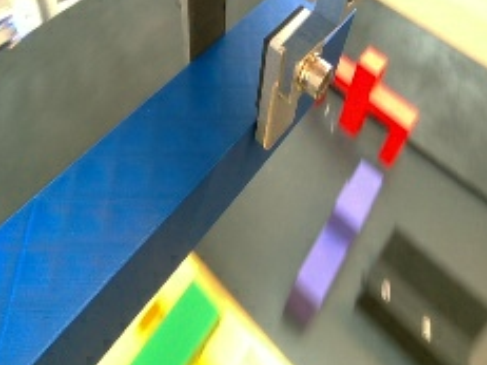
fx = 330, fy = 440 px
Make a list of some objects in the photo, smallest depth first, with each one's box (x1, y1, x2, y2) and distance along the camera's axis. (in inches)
- purple plastic block: [287, 162, 382, 323]; 14.1 in
- red plastic block: [333, 49, 417, 167]; 18.5 in

